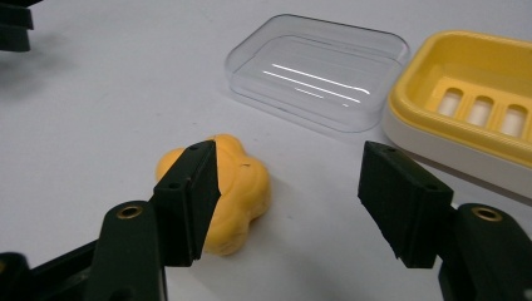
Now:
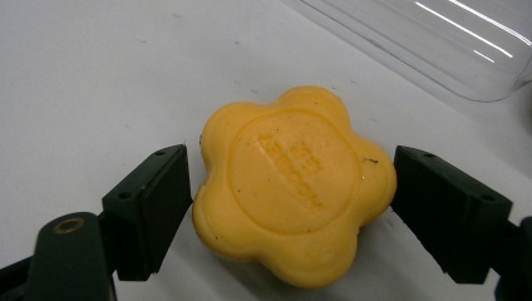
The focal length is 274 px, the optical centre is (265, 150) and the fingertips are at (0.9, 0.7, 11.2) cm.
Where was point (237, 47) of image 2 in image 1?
[194, 125]
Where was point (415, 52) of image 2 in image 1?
[306, 109]
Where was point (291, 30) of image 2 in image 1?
[229, 111]
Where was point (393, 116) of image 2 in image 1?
[293, 150]
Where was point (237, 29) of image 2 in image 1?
[195, 114]
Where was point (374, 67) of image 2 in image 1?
[281, 123]
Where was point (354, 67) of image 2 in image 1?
[268, 125]
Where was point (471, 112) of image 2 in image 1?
[348, 140]
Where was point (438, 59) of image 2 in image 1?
[320, 111]
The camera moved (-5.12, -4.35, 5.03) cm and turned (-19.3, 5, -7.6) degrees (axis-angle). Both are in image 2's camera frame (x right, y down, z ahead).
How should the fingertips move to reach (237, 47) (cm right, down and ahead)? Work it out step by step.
Match in image 1: (194, 125)
Lens distortion: small
With the camera's turn undone = (194, 125) rotated by (19.3, -5, 7.6) degrees = (170, 10)
Disparity in x = 170 - 237 = -67 px
Pixels from centre = 170 - 265 = -95 px
Depth = (focal length * move right - pixels from centre * move ahead) / disparity = (274 * (-5.12) - (-95) * 5.03) / (-67) = (-1402.88 - (-477.85)) / (-67) = -925.03 / (-67) = 13.8 cm
Right of the camera = (x - centre x) * depth / focal length = (237 - 265) * 13.8 / 274 = -1.4 cm
Down from the camera = (y - centre y) * depth / focal length = (47 - 150) * 13.8 / 274 = -5.2 cm
Offset = (right, down, depth) - fingertips = (-1.4, -5.2, 13.8) - (0.9, 0.7, 11.2) = (-2.3, -5.9, 2.6) cm
Would closing now pinch that exact spot? no
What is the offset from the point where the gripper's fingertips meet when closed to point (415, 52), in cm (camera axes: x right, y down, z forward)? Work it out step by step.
Match in image 1: (306, 109)
Lens distortion: small
With the camera's turn undone = (306, 109) rotated by (19.3, -5, 7.6) degrees = (297, 12)
Disparity in x = 297 - 415 = -118 px
Pixels from centre = 297 - 265 = 32 px
Depth = (focal length * move right - pixels from centre * move ahead) / disparity = (274 * (-5.12) - 32 * 5.03) / (-118) = (-1402.88 - 160.96) / (-118) = -1563.84 / (-118) = 13.3 cm
Right of the camera = (x - centre x) * depth / focal length = (415 - 265) * 13.3 / 274 = 7.3 cm
Down from the camera = (y - centre y) * depth / focal length = (52 - 150) * 13.3 / 274 = -4.8 cm
Offset = (right, down, depth) - fingertips = (7.3, -4.8, 13.3) - (0.9, 0.7, 11.2) = (6.4, -5.5, 2.1) cm
Would closing now pinch that exact spot? no
